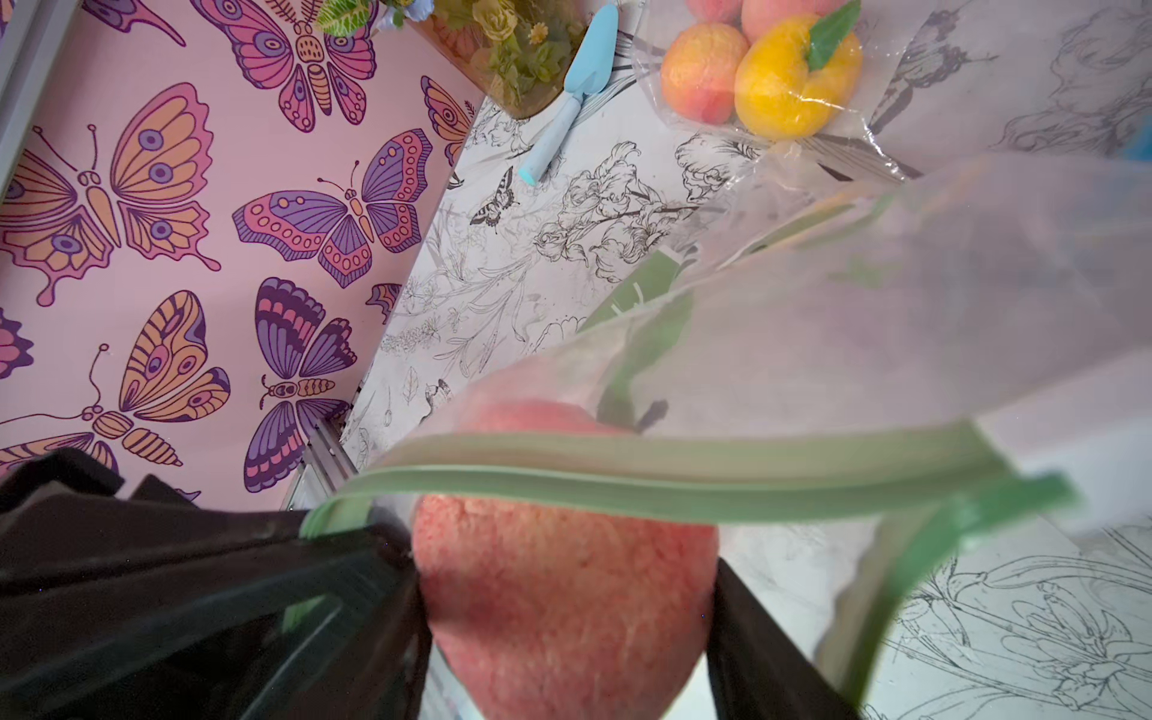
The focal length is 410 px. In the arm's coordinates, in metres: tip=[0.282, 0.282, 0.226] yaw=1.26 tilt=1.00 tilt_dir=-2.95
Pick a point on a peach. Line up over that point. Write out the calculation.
Peach: pixel (561, 591)
Where the gripper would land: (568, 584)
Offset right in the picture ≈ 0.014 m
Offset up in the picture ≈ 0.001 m
Picture right, in the arm's axes = (cos(yaw), sin(yaw)) = (cos(1.26), sin(1.26)) = (0.306, 0.952)
Picture up, in the arm's axes = (-sin(yaw), cos(yaw)) = (-0.952, 0.306)
Move = offset right * picture right + offset up * picture up = 0.014 * (0.306, 0.952) + 0.001 * (-0.952, 0.306) = (0.003, 0.014) m
Target = tip + move = (0.282, 0.282) + (0.003, 0.014) = (0.285, 0.296) m
Length of the move = sqrt(0.003^2 + 0.014^2) = 0.014 m
Lined up to begin with (within 0.02 m)? 0.014 < 0.02, so yes
